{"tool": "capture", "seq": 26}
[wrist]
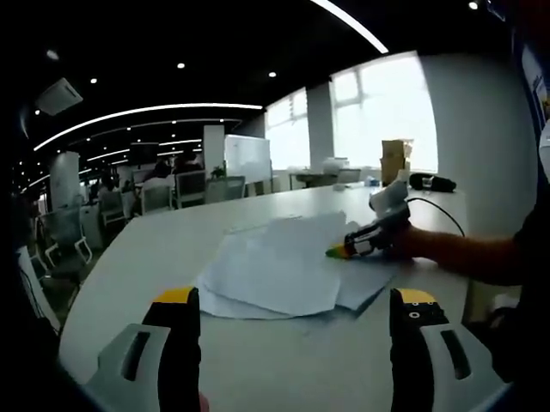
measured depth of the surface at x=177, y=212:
84.0 cm.
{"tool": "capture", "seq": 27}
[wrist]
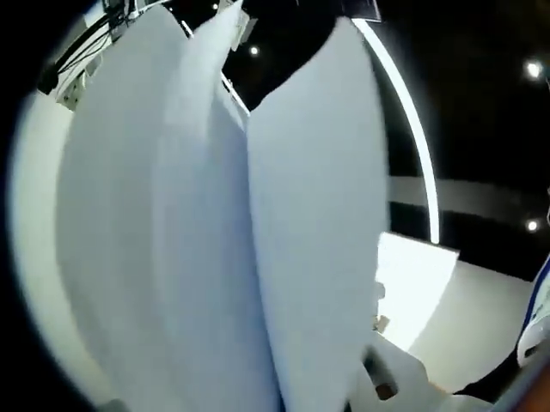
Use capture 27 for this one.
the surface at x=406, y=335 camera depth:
155.1 cm.
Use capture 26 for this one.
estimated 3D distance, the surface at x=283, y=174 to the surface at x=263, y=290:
402.7 cm.
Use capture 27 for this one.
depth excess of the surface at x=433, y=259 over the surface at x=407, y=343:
67.0 cm.
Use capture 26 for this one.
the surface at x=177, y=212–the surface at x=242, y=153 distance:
141.9 cm.
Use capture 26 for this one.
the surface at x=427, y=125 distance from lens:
169.1 cm.
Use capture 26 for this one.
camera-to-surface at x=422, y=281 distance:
23.0 cm.
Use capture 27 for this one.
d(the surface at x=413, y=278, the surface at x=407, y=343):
101.1 cm.
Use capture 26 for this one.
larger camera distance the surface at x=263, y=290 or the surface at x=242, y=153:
The surface at x=242, y=153.
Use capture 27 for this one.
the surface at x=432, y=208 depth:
176.2 cm.
